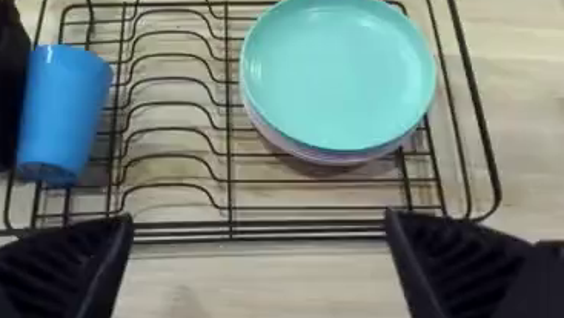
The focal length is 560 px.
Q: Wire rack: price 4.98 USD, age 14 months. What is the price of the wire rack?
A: 4.98 USD
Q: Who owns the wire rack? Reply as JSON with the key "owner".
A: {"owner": "can't tell from the photo"}
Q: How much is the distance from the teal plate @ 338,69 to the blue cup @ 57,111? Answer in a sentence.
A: The estimated distance from the blue cup @ 57,111 to the teal plate @ 338,69 is 25.3 centimetres.
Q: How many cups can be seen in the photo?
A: There is one cup in the photo.
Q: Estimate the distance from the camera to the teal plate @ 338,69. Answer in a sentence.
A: In camera coordinates, the teal plate @ 338,69 has a depth of 53.0 centimetres.
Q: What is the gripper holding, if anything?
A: Nothing, it's empty.
